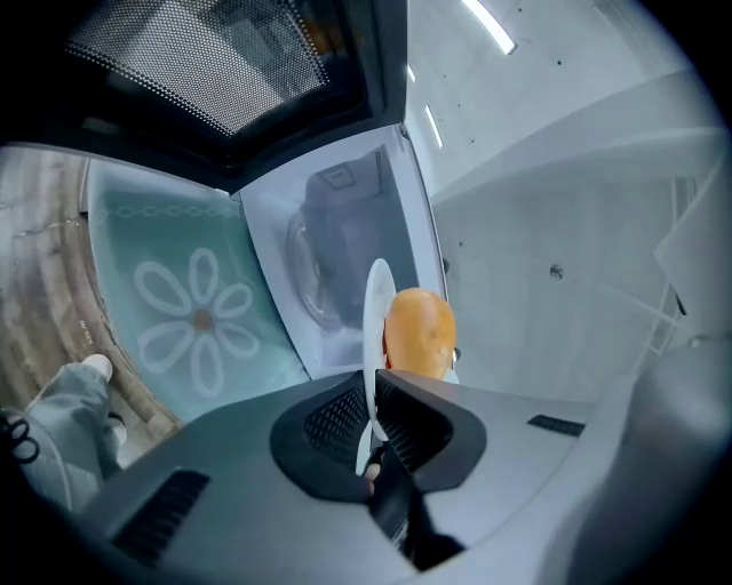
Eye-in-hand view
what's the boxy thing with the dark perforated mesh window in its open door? It's a microwave oven.
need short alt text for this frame Gripper holding a plate by an open microwave
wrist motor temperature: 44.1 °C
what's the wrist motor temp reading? The wrist motor is at 44.1 °C.
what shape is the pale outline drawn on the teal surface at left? A flower with rounded petals
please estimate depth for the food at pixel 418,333 13.4 centimetres
